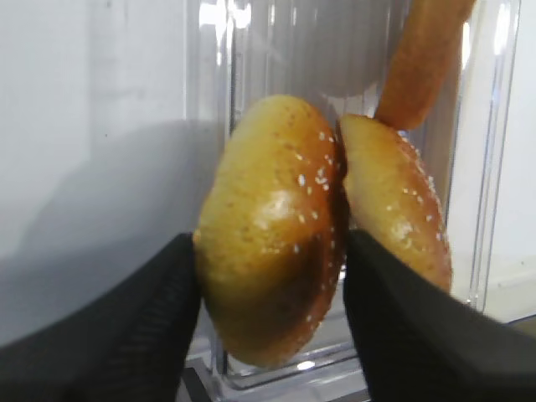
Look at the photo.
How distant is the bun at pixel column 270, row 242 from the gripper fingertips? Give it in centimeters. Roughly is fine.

2 centimeters.

